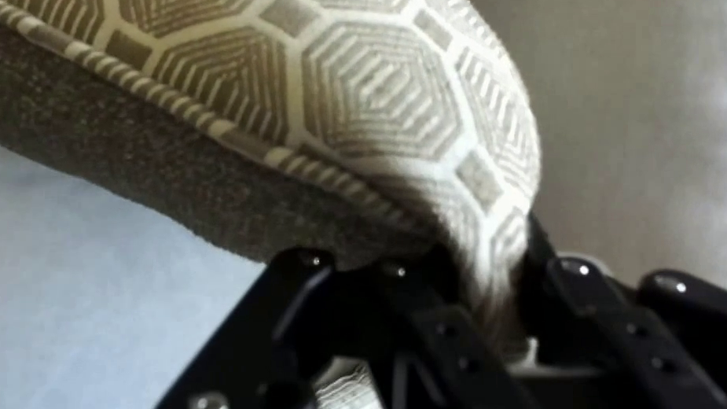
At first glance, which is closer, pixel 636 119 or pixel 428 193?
pixel 428 193

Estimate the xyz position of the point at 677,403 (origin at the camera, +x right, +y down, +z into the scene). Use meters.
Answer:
(0.043, 0.027, 0.078)

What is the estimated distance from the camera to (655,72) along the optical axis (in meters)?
0.539

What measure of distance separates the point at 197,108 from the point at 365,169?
1.64 inches

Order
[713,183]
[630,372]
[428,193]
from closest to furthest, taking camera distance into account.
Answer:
[630,372]
[428,193]
[713,183]

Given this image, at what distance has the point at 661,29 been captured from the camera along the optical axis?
535 millimetres

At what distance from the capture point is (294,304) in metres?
0.110

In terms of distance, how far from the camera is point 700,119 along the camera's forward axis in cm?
52.6

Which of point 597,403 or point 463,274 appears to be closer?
point 597,403

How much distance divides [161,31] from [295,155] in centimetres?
4.3

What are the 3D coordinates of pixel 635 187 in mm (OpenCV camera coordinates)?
(266, -17, 558)

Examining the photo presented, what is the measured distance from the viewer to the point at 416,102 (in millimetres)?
130

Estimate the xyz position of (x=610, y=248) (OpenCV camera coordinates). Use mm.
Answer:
(249, 45, 578)

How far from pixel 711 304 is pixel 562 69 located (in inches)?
20.37

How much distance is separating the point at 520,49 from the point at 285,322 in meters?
0.569

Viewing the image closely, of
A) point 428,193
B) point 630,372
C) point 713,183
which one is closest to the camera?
point 630,372

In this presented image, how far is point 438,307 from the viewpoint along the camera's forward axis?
4.20 inches

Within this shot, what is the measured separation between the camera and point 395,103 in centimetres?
12.8

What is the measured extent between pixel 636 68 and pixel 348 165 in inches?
20.22

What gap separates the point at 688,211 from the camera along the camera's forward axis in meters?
0.539

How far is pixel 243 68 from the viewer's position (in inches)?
5.09

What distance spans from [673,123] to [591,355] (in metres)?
0.513

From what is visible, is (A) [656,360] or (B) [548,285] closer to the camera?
(A) [656,360]
